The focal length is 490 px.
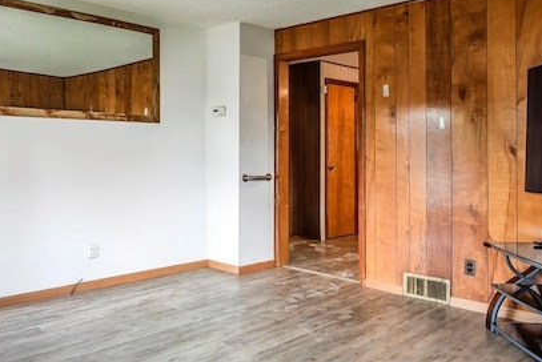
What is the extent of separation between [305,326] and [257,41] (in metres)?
2.87

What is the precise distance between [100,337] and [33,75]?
2.12 metres

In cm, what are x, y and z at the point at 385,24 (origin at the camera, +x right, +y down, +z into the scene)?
(99, -138, 434)

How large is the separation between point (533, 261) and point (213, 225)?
9.56 ft

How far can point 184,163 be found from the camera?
16.1 ft

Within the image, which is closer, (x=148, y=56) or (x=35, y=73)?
(x=35, y=73)

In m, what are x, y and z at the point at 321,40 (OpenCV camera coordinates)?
(0.48, -1.38, 4.79)

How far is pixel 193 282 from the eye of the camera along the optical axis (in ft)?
14.8

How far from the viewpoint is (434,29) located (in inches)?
161

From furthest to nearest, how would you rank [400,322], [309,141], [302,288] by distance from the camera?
[309,141] > [302,288] > [400,322]

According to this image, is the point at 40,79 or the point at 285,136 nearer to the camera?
the point at 40,79

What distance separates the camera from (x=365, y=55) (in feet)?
14.7

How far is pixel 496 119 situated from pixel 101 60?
3.24 meters

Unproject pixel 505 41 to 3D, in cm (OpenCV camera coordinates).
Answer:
(170, -103, 375)

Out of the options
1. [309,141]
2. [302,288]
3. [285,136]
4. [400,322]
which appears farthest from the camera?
[309,141]

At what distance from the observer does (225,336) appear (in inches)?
128

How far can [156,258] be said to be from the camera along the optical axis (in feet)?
15.4

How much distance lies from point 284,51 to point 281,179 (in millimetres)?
1349

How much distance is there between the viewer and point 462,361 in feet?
9.99

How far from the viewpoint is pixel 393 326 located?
11.8 feet

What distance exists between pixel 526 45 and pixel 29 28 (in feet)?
12.3

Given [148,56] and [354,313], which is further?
[148,56]

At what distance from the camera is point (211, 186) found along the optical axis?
16.6 feet
